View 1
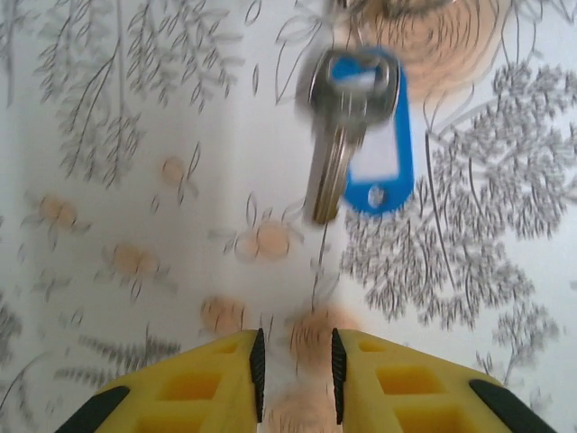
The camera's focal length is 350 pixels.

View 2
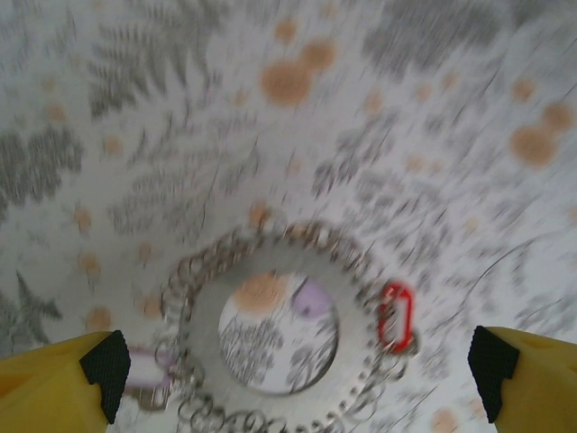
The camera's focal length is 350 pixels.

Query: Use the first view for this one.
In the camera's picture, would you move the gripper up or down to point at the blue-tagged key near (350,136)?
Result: Move the hand up.
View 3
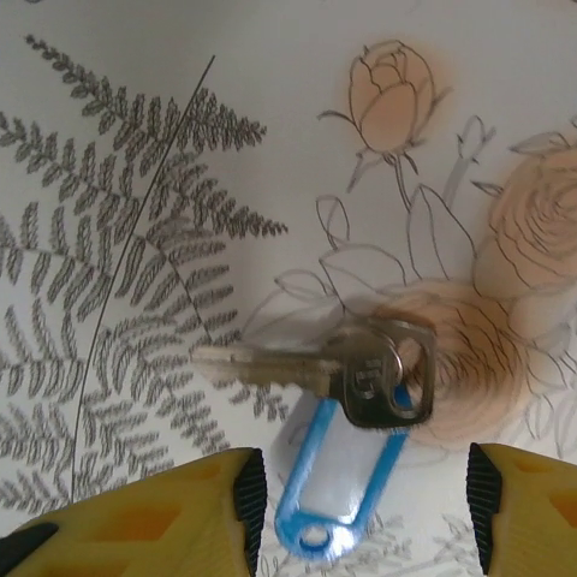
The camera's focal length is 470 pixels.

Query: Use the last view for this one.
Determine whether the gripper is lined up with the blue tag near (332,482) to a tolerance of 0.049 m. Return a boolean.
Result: true
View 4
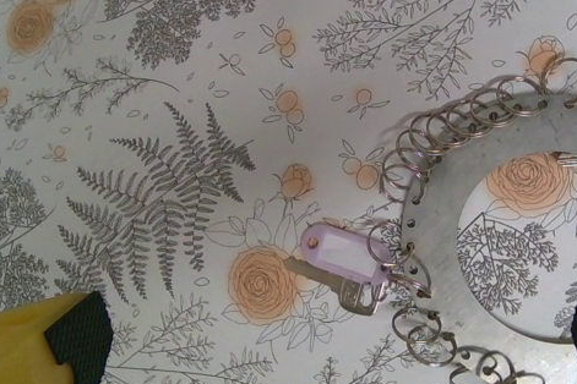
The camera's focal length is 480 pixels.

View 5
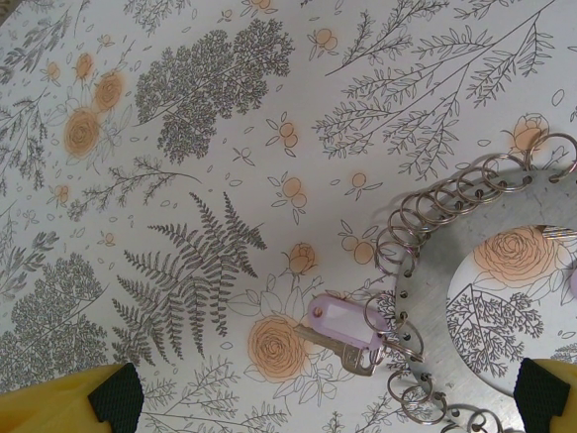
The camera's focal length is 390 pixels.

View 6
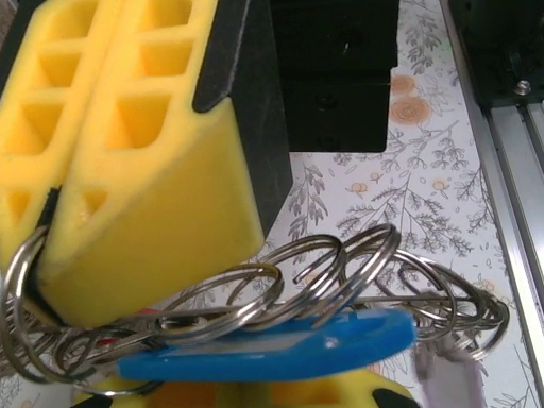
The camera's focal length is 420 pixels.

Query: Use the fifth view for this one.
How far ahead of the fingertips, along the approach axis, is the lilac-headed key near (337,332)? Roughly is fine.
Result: That'd be 0.11 m.
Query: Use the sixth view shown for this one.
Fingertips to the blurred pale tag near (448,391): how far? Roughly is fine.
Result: approx 0.25 m
